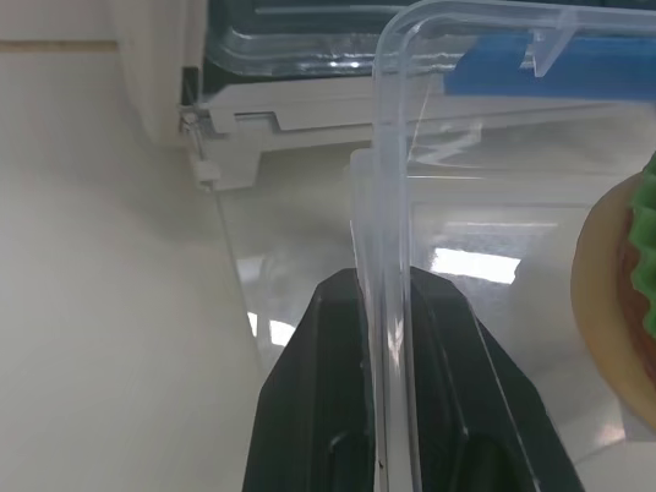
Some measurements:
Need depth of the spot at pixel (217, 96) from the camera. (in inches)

Its depth is about 6.5 inches.

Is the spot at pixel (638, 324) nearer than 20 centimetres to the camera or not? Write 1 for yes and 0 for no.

1

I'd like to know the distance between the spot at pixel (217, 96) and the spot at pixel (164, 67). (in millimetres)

Just about 21 millimetres.

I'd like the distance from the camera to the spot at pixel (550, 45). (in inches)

It's 4.2 inches away.

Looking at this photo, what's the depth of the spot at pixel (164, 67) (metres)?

Close to 0.148 metres.

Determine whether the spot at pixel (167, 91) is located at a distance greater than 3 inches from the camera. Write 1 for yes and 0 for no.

1

